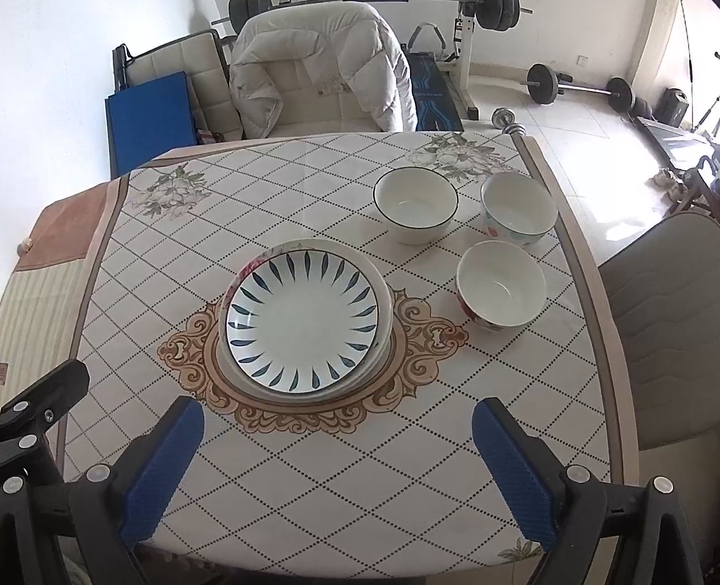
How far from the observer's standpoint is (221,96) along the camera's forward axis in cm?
101.6

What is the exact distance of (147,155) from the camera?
3.055 ft

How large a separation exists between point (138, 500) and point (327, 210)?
48.9 centimetres

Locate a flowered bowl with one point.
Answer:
(518, 208)

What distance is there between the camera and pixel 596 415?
0.35 m

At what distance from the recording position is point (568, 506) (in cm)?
6.0

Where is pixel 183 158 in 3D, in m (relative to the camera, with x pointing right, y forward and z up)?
(-0.365, 0.619, 0.287)

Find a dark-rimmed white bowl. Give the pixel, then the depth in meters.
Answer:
(415, 202), 0.500 meters

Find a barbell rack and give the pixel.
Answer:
[468,0]

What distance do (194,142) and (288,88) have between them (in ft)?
1.19

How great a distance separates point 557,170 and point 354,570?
1879mm

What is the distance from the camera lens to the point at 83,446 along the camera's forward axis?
1.161ft

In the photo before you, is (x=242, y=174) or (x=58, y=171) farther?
(x=58, y=171)

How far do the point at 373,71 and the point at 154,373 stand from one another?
0.99 metres

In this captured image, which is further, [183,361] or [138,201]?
[138,201]

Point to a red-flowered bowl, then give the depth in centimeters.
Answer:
[500, 284], 43.1 centimeters

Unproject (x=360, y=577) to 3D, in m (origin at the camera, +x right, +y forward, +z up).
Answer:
(0.007, 0.285, -0.314)

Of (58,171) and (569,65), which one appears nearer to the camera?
(58,171)

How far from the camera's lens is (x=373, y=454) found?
354 mm

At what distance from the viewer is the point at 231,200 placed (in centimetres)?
54.4

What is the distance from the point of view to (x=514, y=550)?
0.28m
